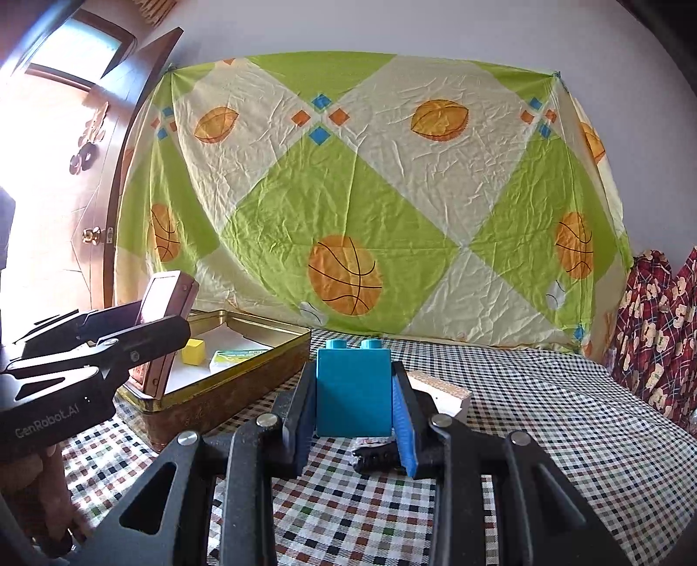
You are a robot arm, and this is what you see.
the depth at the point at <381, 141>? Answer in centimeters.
49.4 cm

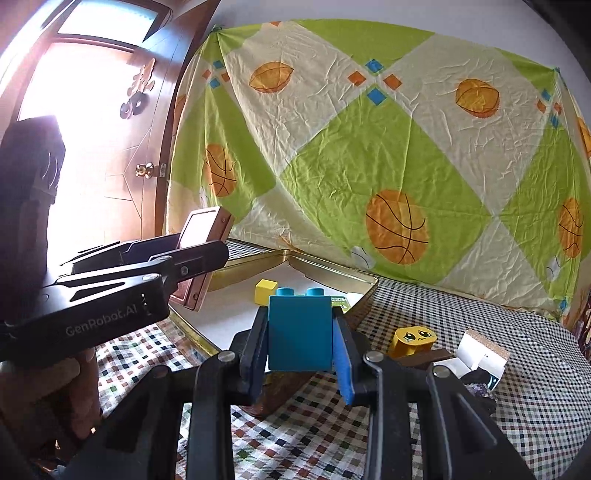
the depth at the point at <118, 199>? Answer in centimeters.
82.2 cm

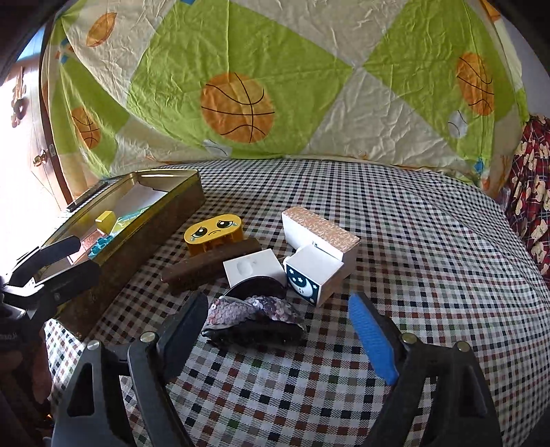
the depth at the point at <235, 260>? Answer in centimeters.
18.3 cm

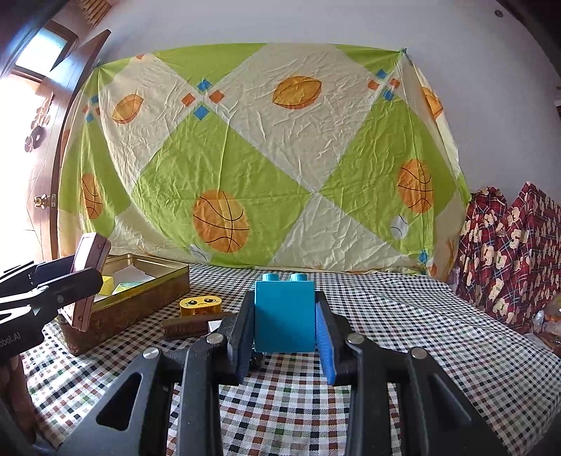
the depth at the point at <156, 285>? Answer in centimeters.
28.8 cm

